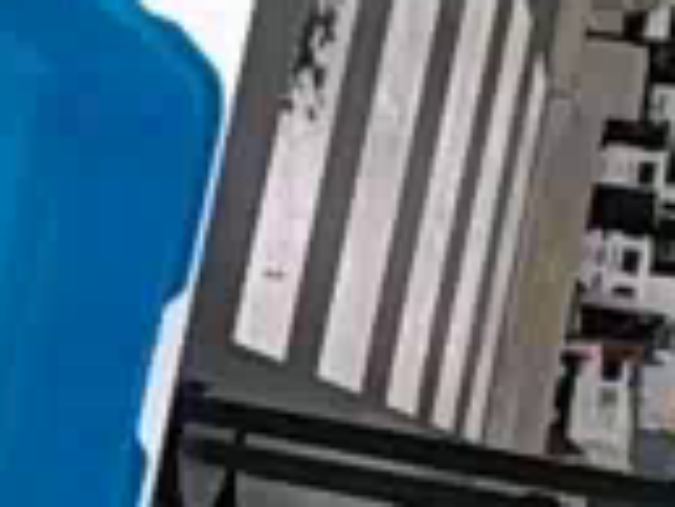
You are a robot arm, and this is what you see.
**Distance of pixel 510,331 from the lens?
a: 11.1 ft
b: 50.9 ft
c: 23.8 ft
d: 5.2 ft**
c: 23.8 ft

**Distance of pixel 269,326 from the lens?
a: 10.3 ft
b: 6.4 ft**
a: 10.3 ft

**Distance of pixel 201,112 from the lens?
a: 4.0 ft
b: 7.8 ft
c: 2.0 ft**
c: 2.0 ft

